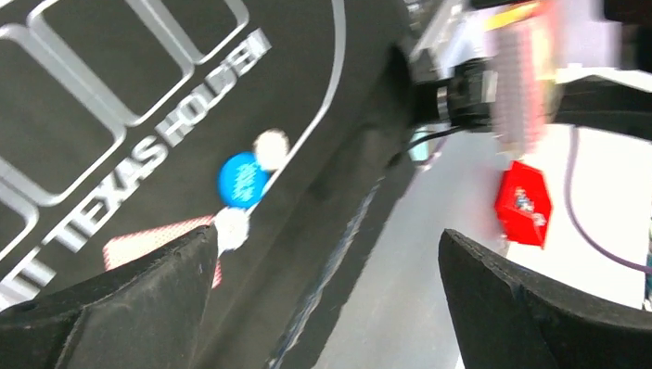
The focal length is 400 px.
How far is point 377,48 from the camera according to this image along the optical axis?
52.9cm

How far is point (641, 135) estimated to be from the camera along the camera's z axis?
0.21 metres

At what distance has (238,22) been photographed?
0.37m

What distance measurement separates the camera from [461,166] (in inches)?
28.96

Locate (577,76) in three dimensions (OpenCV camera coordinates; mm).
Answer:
(163, -70, 254)

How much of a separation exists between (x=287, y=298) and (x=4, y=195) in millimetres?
262

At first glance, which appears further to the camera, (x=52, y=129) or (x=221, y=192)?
(x=221, y=192)

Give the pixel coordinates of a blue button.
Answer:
[243,179]

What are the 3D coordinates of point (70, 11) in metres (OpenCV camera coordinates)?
(-0.171, -0.115, 0.268)

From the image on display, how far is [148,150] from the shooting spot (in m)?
0.31

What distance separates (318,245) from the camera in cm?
45.7

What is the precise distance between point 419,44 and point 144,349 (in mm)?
605

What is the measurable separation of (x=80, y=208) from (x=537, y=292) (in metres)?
0.29

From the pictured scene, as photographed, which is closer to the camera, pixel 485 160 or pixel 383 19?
pixel 383 19

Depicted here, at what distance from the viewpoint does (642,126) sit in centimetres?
20.6

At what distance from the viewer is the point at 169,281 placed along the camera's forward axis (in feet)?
0.35

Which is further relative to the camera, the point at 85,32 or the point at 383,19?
the point at 383,19

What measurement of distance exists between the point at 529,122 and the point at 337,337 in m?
0.38
